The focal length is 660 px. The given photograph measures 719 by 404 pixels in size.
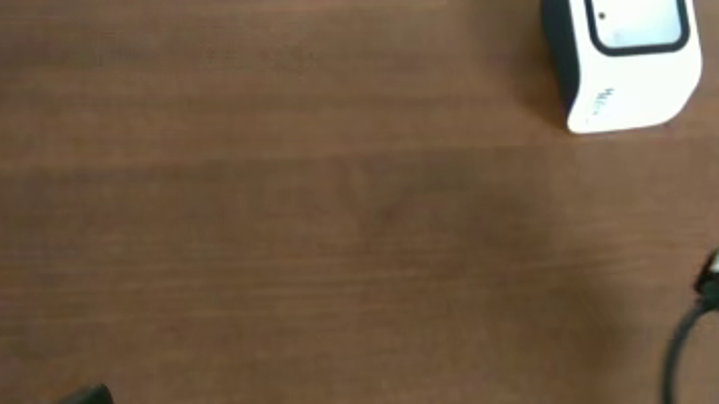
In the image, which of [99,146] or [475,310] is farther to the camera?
[99,146]

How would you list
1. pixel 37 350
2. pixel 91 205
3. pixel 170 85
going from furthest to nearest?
pixel 170 85, pixel 91 205, pixel 37 350

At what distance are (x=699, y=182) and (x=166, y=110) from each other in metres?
0.381

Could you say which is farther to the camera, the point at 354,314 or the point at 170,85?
the point at 170,85

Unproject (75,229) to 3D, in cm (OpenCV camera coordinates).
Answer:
(-17.0, 1.6, 42.6)

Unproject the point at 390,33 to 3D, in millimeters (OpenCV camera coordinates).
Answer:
(25, -127, 494)

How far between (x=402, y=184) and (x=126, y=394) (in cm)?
20.7

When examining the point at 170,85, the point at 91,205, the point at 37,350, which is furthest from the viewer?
the point at 170,85

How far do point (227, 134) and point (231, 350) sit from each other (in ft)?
0.475

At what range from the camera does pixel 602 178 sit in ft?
1.484

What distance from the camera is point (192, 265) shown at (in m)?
0.419

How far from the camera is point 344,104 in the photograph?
1.535 ft

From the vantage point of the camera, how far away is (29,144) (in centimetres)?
44.8

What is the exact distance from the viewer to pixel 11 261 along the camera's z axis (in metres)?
0.417

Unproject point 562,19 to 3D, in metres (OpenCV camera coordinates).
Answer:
(0.143, -0.129, 0.444)

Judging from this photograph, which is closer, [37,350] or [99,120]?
[37,350]

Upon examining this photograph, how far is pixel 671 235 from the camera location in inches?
17.17

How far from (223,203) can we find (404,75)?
0.158 m

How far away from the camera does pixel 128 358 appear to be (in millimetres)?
396

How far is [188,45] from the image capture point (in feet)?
1.583

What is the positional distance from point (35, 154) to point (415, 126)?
0.245m

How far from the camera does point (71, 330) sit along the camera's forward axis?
40.2 cm

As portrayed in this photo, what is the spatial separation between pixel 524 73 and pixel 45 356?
0.362 m
